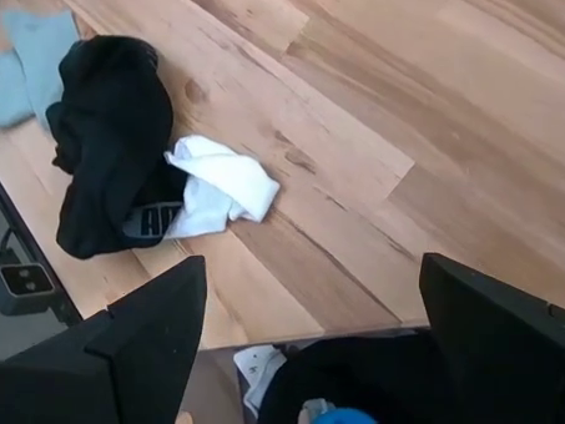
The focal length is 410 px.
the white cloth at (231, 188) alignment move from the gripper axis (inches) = 2.0 to the left, 1.9 down
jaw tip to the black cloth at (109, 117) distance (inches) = 12.5
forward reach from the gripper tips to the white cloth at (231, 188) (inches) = 8.2
